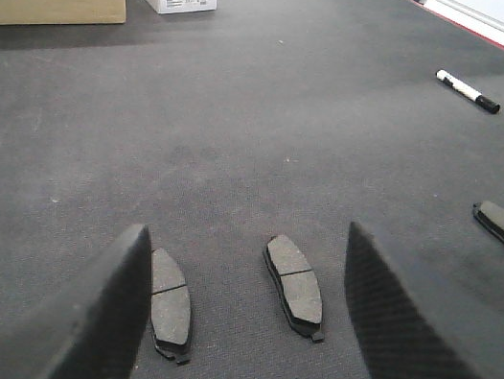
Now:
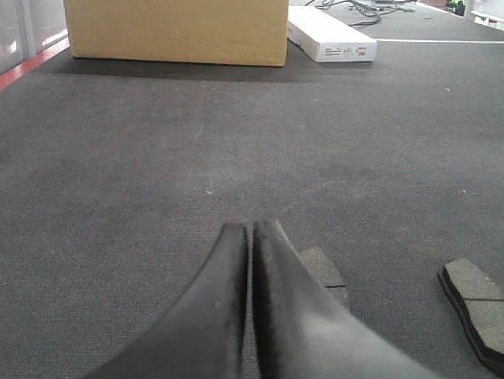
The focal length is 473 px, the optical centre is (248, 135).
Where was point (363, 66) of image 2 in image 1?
[205, 17]
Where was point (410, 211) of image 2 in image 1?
[243, 189]
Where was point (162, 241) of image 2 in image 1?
[10, 267]
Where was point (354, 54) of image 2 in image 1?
[195, 3]
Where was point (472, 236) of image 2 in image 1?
[292, 207]
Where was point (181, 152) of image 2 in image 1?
[20, 152]
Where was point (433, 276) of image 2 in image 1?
[259, 254]
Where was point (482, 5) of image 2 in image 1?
out of view
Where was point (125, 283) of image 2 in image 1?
out of view
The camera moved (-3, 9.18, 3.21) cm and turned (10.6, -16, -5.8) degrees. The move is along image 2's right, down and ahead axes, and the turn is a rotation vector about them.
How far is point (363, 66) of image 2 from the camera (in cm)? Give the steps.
Match in image 1: (205, 17)
Lens distortion: small
Without the rotation = (205, 17) rotated by (-10.6, 16, 5.8) degrees = (345, 109)
Disparity in y = 109 - 66 = 43 px
Pixels from centre = 109 - 135 = -26 px
Depth = (focal length · move down - pixels from centre · move ahead) / disparity = (473 · 9.18 - (-26) · 3.21) / 43 = (4342.14 - (-83.46)) / 43 = 4425.6 / 43 = 102.9 cm
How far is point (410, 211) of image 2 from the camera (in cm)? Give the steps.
Match in image 1: (243, 189)
Lens distortion: small
Without the rotation = (243, 189) rotated by (-10.6, 16, 5.8) degrees = (370, 291)
Disparity in y = 291 - 211 = 80 px
Pixels from centre = 291 - 135 = 156 px
Depth = (focal length · move down - pixels from centre · move ahead) / disparity = (473 · 9.18 - 156 · 3.21) / 80 = (4342.14 - 500.76) / 80 = 3841.38 / 80 = 48.0 cm
